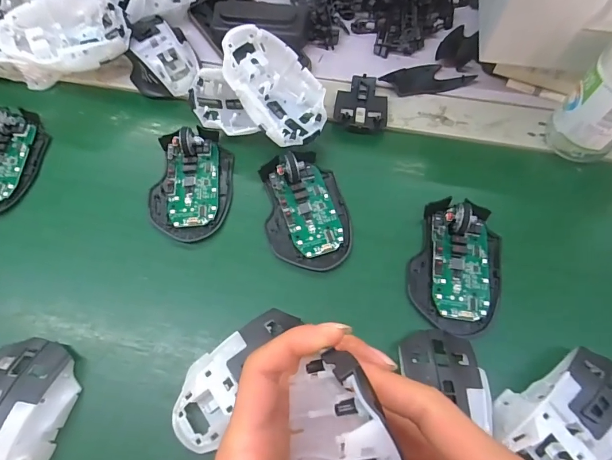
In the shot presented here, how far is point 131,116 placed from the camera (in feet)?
1.496

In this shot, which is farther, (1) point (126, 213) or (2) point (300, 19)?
(2) point (300, 19)

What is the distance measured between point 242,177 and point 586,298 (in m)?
0.347

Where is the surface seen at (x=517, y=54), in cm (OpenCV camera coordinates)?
(18.9, -15.7, 34.7)

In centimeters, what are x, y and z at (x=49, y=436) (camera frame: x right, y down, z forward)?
(-18.5, 14.9, 27.9)

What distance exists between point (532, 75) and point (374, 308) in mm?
291

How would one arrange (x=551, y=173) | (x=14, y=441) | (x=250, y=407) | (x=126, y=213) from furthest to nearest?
(x=551, y=173)
(x=126, y=213)
(x=14, y=441)
(x=250, y=407)

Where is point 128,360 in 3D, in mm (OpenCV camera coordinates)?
(-140, 103, 305)

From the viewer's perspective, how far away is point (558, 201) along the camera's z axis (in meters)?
0.403

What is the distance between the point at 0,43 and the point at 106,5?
104mm

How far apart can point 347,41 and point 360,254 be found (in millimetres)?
257

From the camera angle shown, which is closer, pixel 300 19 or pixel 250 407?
pixel 250 407

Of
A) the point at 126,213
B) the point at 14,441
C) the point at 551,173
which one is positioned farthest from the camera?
the point at 551,173

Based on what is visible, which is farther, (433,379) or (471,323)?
(471,323)

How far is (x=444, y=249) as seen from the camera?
0.329 meters

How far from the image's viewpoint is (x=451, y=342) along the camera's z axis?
29.0cm

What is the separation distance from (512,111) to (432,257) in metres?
0.190

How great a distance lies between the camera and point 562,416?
255 millimetres

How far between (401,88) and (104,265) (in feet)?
1.101

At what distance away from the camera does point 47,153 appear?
389 mm

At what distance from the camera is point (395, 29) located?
428 millimetres

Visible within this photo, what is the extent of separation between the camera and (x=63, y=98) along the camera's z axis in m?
0.438

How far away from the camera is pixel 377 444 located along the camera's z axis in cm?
14.2
